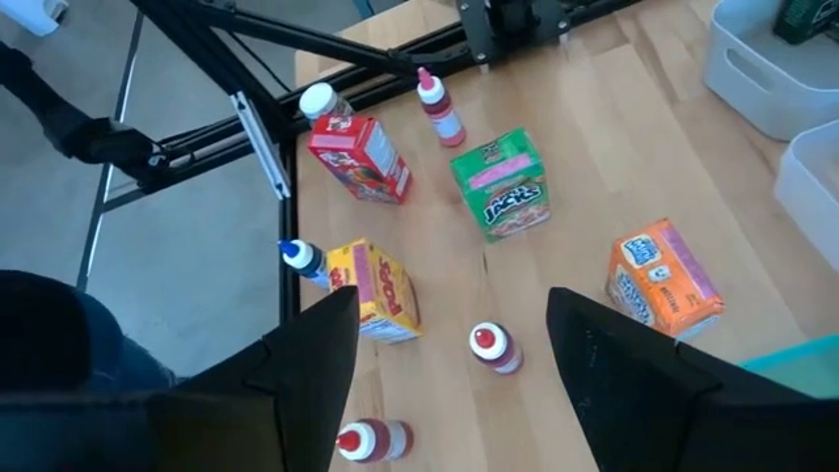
To line the gripper up with the small red-capped bottle near (496, 349) in its own frame, it must move 15 cm down.
The lateral correction needed for the small red-capped bottle near (496, 349) is to the right.
Relative to my fingers, the red carton near (350, 144) is on my left.
The orange carton near (662, 293) is located 23 cm from the end effector's fingertips.
Relative to the jaws, the side-to-side position of the green carton near (500, 171) is 6 cm right.
